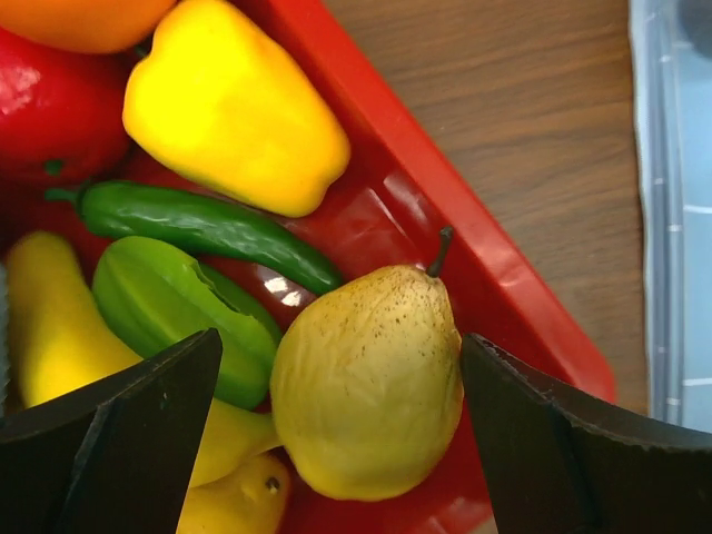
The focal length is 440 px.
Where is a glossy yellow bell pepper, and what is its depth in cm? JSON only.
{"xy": [235, 105], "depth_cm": 15.3}
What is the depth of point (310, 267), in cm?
20.1
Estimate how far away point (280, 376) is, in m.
0.146
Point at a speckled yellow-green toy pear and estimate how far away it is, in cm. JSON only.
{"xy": [367, 389], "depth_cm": 13.0}
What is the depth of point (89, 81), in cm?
16.7
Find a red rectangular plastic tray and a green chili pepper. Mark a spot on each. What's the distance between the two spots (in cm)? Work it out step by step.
Red rectangular plastic tray: pixel (446, 221), depth ≈ 14.4 cm
Green chili pepper: pixel (201, 221), depth ≈ 19.2 cm
Gap in the image plane ≈ 9.9 cm
Depth gap = 19.2 − 14.4 = 4.8 cm
Straight-line distance = √(gap in the image plane² + depth gap²) = √(9.9² + 4.8²) = 11.0 cm
